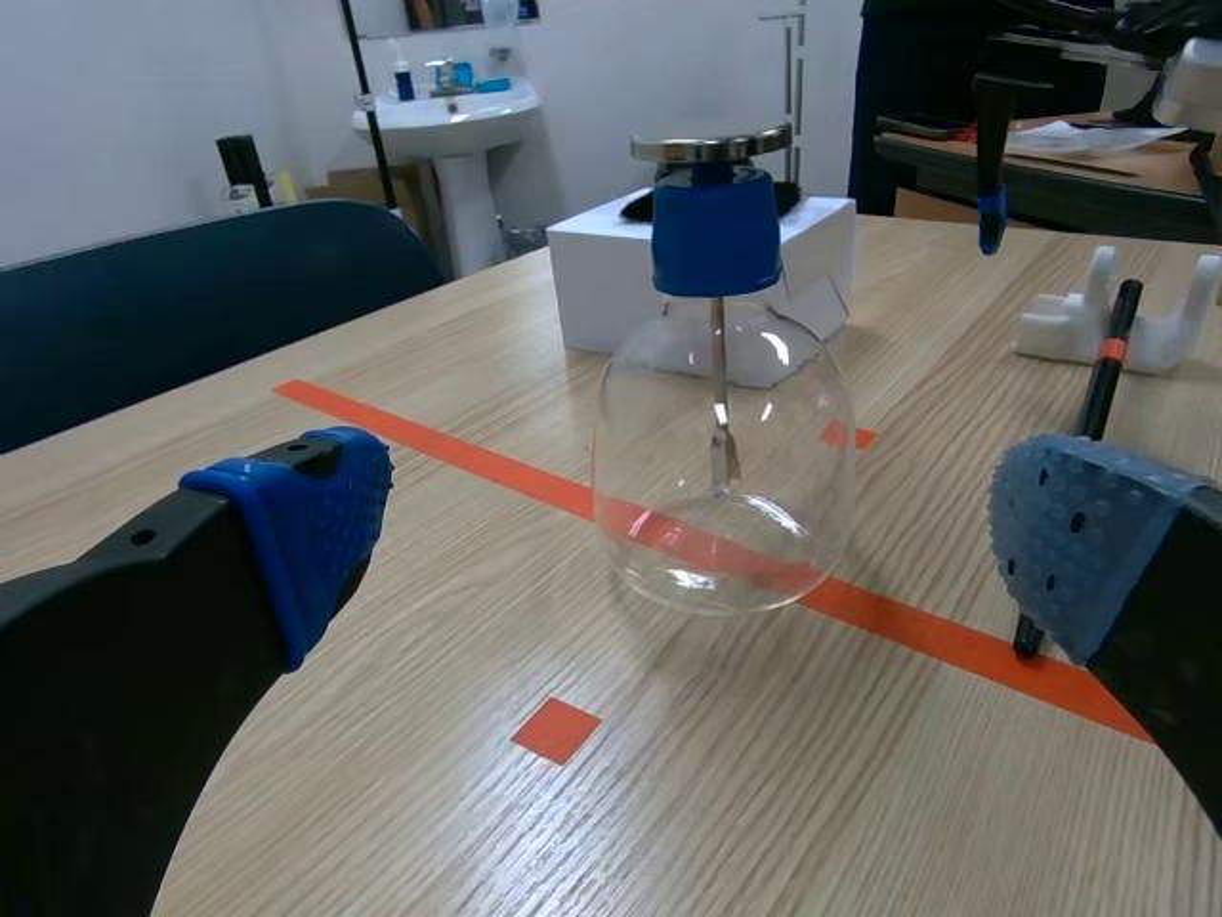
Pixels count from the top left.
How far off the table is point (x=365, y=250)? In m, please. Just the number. 0.035
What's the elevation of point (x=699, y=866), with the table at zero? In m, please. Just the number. 0.000
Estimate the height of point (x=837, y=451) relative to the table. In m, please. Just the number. 0.062
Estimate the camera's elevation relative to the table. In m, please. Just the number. 0.183
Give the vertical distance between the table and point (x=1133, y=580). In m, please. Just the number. 0.128
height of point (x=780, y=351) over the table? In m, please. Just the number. 0.093
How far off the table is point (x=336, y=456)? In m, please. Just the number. 0.138
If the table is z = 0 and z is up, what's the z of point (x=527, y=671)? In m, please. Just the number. 0.000
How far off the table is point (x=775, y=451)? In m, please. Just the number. 0.069
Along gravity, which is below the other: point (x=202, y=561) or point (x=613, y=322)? point (x=613, y=322)
